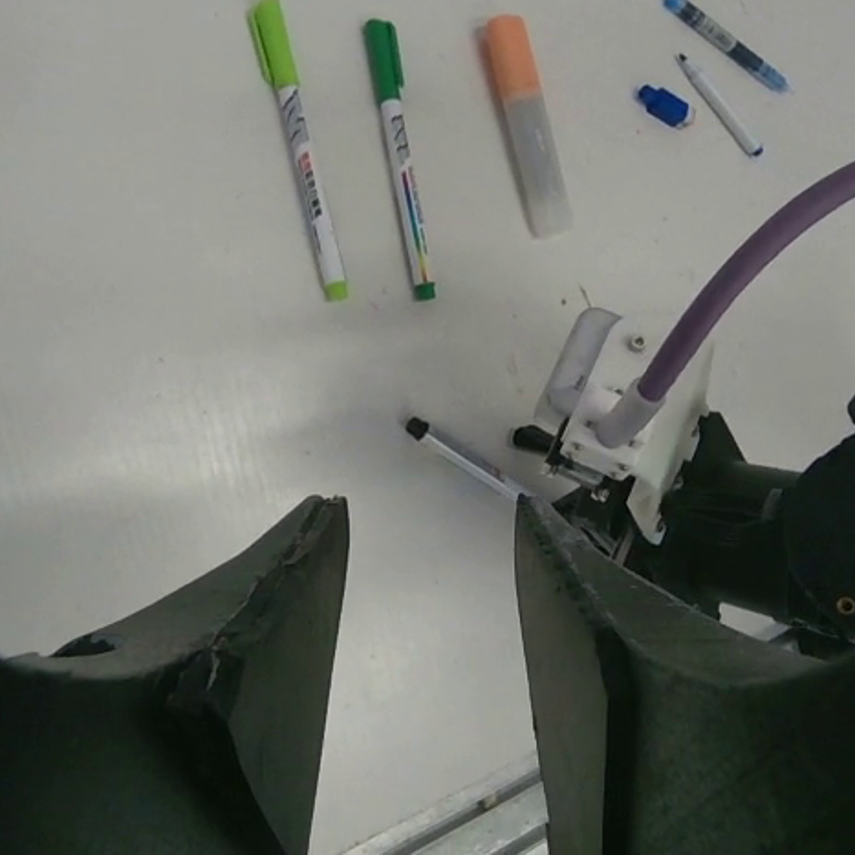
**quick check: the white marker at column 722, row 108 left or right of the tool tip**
Right, I think.

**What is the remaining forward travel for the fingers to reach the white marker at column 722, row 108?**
Looks like 38.3 centimetres.

